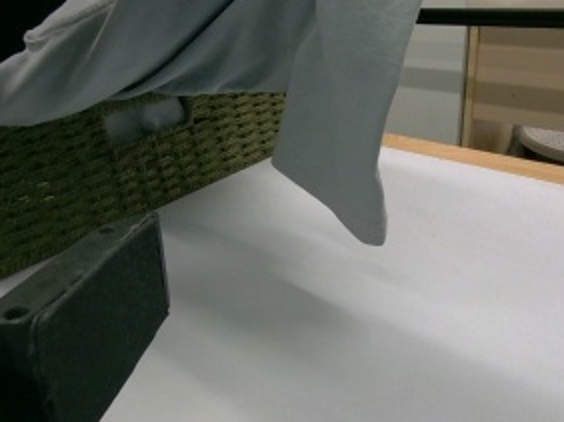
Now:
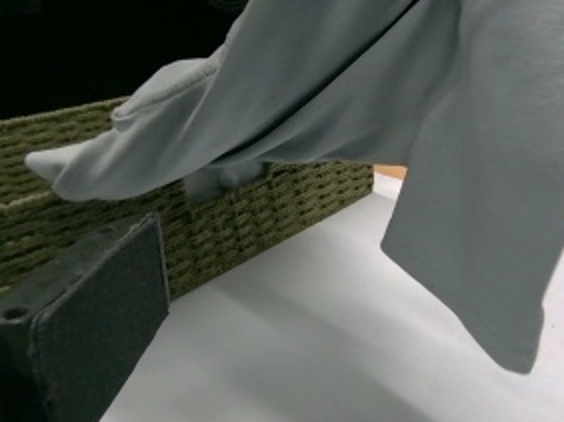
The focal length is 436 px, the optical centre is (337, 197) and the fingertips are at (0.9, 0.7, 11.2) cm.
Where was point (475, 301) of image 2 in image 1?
[340, 192]
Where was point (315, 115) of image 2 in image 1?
[211, 41]
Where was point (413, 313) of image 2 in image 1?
[314, 232]
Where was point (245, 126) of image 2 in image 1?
[150, 50]
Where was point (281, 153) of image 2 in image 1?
[187, 80]
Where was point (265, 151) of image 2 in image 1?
[171, 78]
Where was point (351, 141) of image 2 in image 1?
[245, 70]
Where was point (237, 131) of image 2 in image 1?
[142, 54]
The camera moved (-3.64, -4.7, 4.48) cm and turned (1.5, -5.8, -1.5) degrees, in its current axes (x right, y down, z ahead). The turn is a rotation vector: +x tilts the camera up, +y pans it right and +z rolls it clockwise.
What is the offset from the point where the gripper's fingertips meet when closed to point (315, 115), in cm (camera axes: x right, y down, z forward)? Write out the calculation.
Match in image 1: (211, 41)
Lens distortion: small
With the camera's turn undone = (211, 41) rotated by (-1.5, 5.8, 1.5) degrees = (262, 55)
Disparity in y = 55 - 115 = -60 px
Pixels from centre = 55 - 197 = -142 px
Depth = (focal length · move down - pixels from centre · move ahead) / disparity = (436 · (-4.7) - (-142) · 4.48) / (-60) = (-2049.2 - (-636.16)) / (-60) = -1413.04 / (-60) = 23.6 cm
Right of the camera = (x - centre x) · depth / focal length = (315 - 337) · 23.6 / 436 = -1.2 cm
Down from the camera = (y - centre y) · depth / focal length = (115 - 197) · 23.6 / 436 = -4.4 cm
Offset = (right, down, depth) - fingertips = (-1.2, -4.4, 23.6) - (0.9, 0.7, 11.2) = (-2.1, -5.1, 12.4) cm
Between the fingers? no
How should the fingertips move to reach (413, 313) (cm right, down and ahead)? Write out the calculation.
Match in image 1: (314, 232)
Lens distortion: small
With the camera's turn undone = (314, 232) rotated by (-1.5, 5.8, 1.5) degrees = (357, 243)
Disparity in y = 243 - 313 = -70 px
Pixels from centre = 243 - 197 = 46 px
Depth = (focal length · move down - pixels from centre · move ahead) / disparity = (436 · (-4.7) - 46 · 4.48) / (-70) = (-2049.2 - 206.08) / (-70) = -2255.28 / (-70) = 32.2 cm
Right of the camera = (x - centre x) · depth / focal length = (413 - 337) · 32.2 / 436 = 5.6 cm
Down from the camera = (y - centre y) · depth / focal length = (313 - 197) · 32.2 / 436 = 8.6 cm
Offset = (right, down, depth) - fingertips = (5.6, 8.6, 32.2) - (0.9, 0.7, 11.2) = (4.7, 7.9, 21.0) cm
Between the fingers? no
